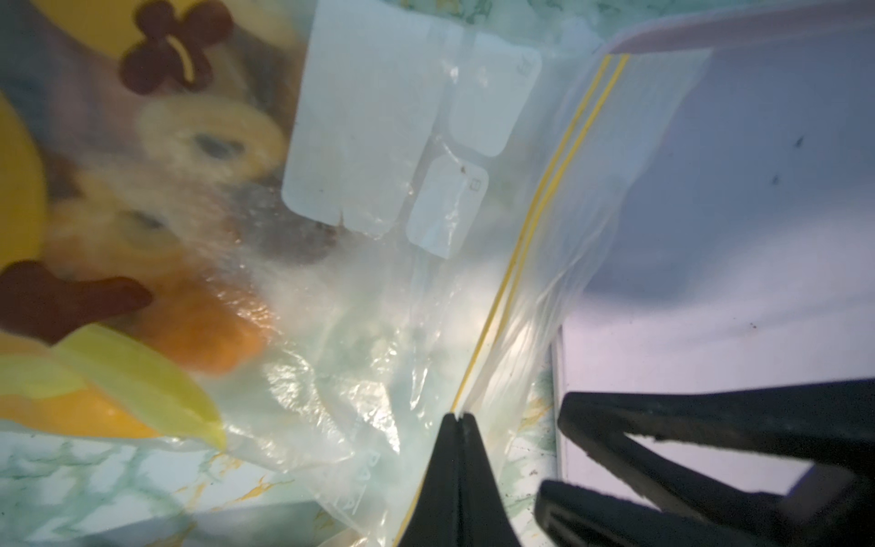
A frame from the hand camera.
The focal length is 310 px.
- How deep is the cookies at (208, 137) relative to the fingertips, in the gripper's pointing direction (inches)?
- 1.6 inches
- Based on this wrist cam shot, is the cookies at (208, 137) left of where the TCP is now? Return a boolean.
- true
